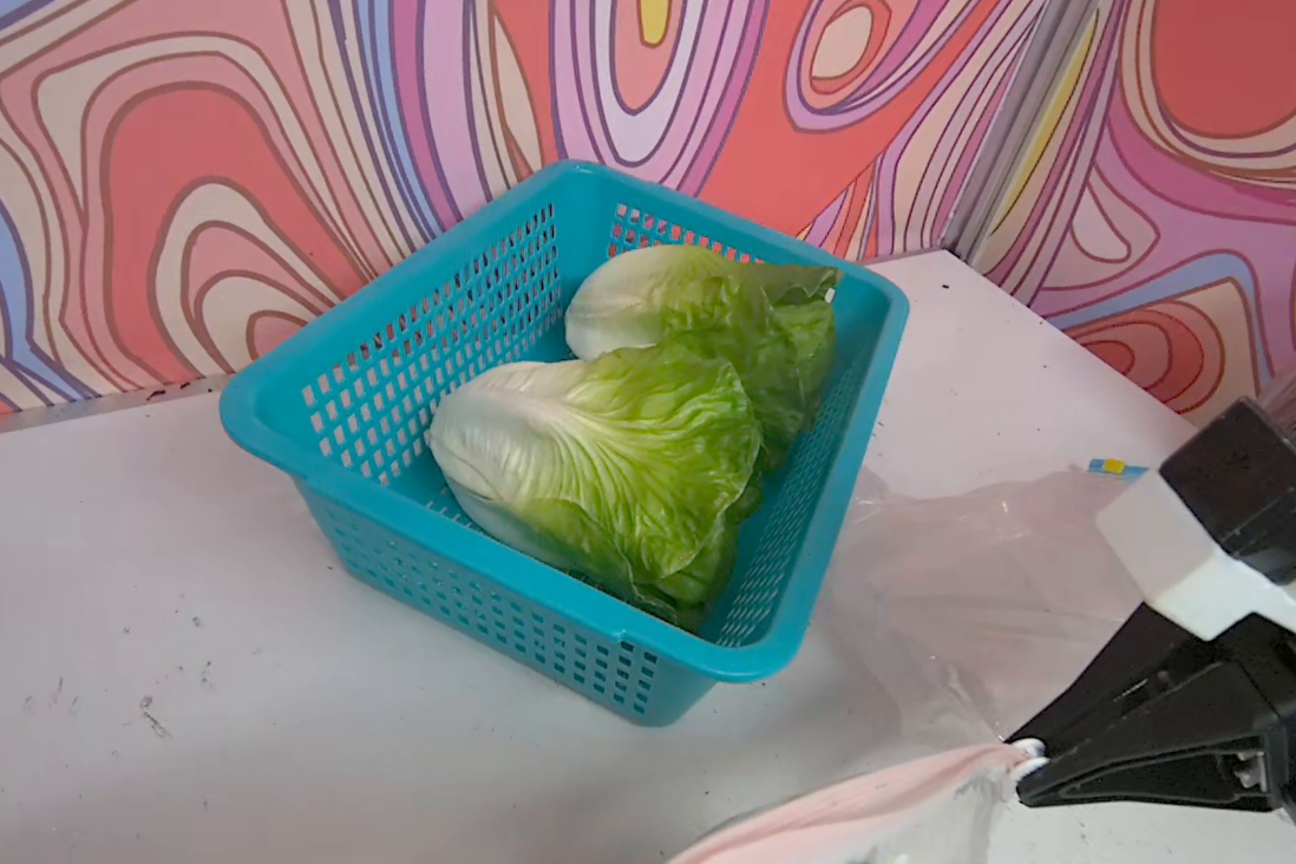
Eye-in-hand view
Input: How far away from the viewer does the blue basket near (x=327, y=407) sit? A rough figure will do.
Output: 39 centimeters, roughly.
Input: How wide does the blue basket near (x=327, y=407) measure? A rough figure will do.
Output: roughly 26 centimeters
